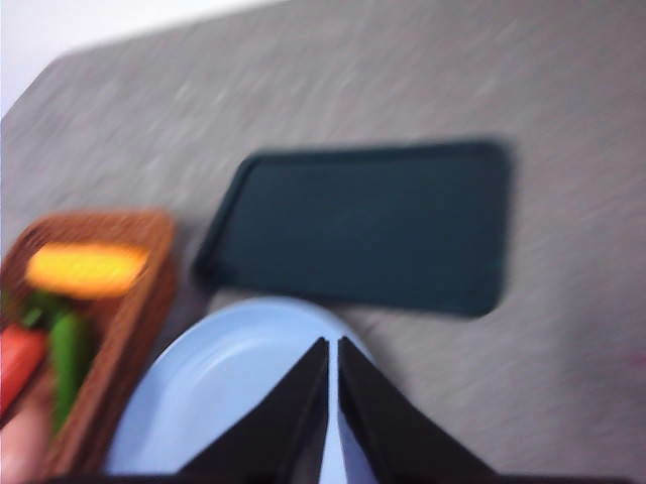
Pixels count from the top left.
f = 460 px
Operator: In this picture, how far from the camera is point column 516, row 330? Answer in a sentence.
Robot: Seen from the camera, point column 516, row 330 lies at a depth of 11.4 in.
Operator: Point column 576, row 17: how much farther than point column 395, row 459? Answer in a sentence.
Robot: The depth gap between point column 395, row 459 and the farther point column 576, row 17 is 14.2 in.
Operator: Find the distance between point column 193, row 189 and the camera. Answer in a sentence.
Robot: Along the camera's viewing axis, point column 193, row 189 is 19.4 in out.
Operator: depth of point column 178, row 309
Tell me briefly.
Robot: Point column 178, row 309 sits 15.9 in from the camera.
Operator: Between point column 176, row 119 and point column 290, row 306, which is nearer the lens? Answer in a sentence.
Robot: For point column 290, row 306 versus point column 176, row 119, closer to the camera is point column 290, row 306.
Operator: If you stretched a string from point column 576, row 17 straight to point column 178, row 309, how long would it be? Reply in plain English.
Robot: Straight-line distance, point column 576, row 17 to point column 178, row 309: 17.9 in.
